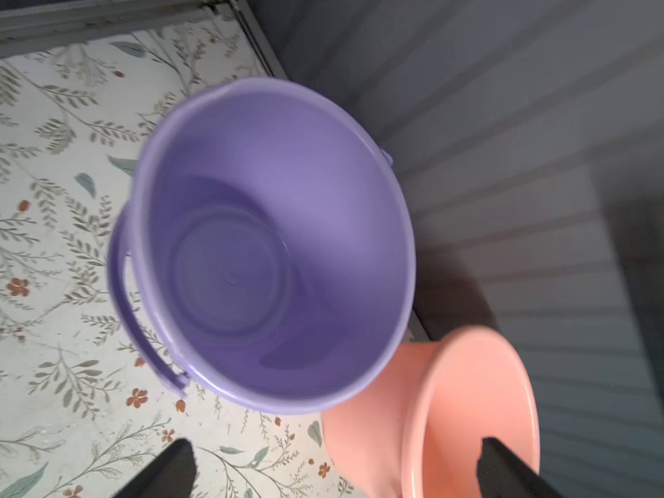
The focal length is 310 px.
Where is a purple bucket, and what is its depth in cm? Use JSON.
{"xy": [265, 226], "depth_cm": 38.0}
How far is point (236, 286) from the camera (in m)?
0.35
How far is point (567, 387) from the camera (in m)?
0.44
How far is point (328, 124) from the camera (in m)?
0.24
